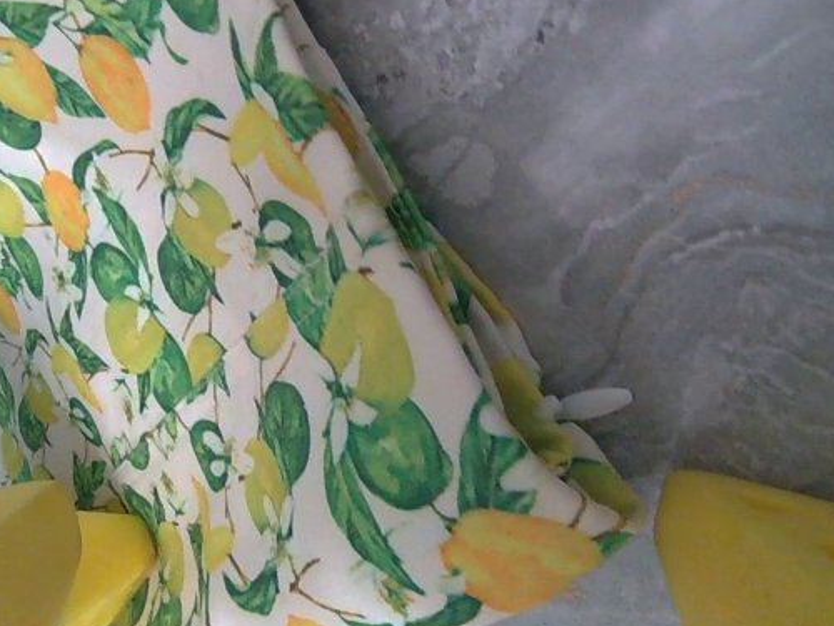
Query: Sideways distance, fingertips to the lemon-print skirt? Round it. Reply in plain English.
Result: Measured sideways from the fingers, the position of the lemon-print skirt is 4 cm to the left.
Query: Would a 4 cm advance of the TCP along its approach vector fall short of the lemon-print skirt?
Result: Yep
